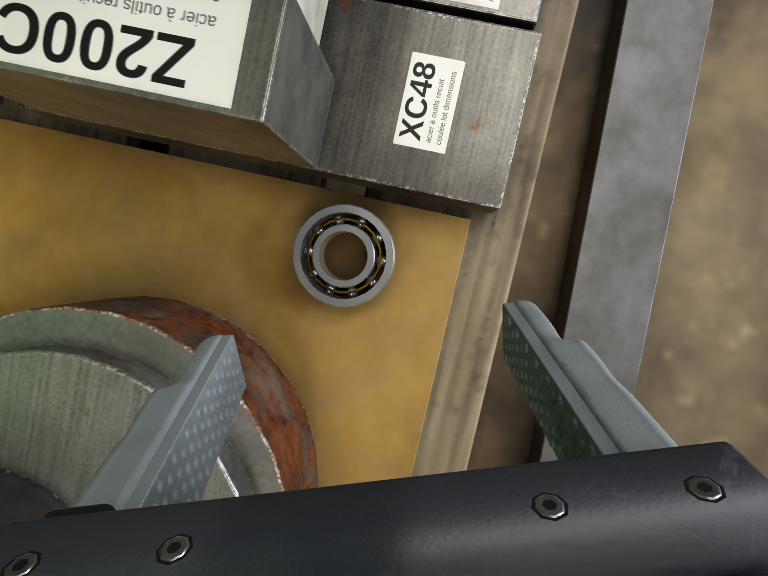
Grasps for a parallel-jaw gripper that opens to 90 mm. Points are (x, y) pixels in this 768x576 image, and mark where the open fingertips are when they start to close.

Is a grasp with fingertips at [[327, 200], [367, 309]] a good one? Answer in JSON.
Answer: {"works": true}

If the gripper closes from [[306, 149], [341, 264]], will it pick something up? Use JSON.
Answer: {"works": false, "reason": "blocked"}

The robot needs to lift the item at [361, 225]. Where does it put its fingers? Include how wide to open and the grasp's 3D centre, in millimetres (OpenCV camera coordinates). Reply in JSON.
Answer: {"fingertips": [[344, 317], [348, 193]], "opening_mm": 90, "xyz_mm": [-27, -23, 360]}

